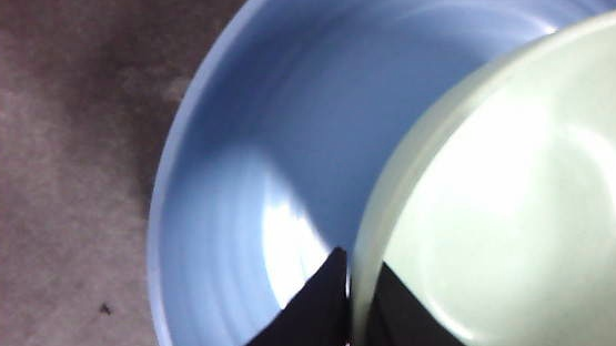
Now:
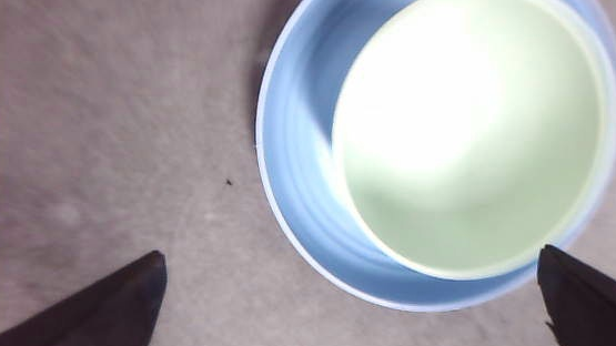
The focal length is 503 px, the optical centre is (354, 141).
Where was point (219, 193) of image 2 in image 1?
[85, 328]
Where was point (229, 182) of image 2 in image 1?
[105, 309]
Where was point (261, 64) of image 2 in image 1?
[172, 106]
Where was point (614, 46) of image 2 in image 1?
out of view
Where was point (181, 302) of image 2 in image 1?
out of view
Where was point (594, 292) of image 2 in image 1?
on the gripper
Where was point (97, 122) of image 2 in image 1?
out of view
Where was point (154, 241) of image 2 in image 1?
out of view
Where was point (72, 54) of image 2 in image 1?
out of view
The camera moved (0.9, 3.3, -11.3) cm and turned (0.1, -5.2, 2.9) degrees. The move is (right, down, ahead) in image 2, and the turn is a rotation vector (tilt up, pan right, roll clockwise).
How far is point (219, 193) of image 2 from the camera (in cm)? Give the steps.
Match in image 1: (85, 328)
Lens distortion: small
With the camera's turn undone = (85, 328) rotated by (-0.1, 5.2, -2.9) degrees = (150, 333)
Shift in y = 333 - 193 = 140 px
Pixels from centre = 333 - 141 = 192 px
Depth = (focal length × move down - pixels from centre × move ahead) / shift = (503 × 3.3 - 192 × (-11.3)) / 140 = (1659.9 - (-2169.6)) / 140 = 3829.5 / 140 = 27.4 cm
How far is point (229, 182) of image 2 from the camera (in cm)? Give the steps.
Match in image 1: (105, 309)
Lens distortion: small
With the camera's turn undone = (105, 309) rotated by (-0.1, 5.2, -2.9) degrees = (168, 314)
Shift in y = 314 - 182 = 132 px
Pixels from centre = 314 - 141 = 173 px
Depth = (focal length × move down - pixels from centre × move ahead) / shift = (503 × 3.3 - 173 × (-11.3)) / 132 = (1659.9 - (-1954.9)) / 132 = 3614.8 / 132 = 27.4 cm
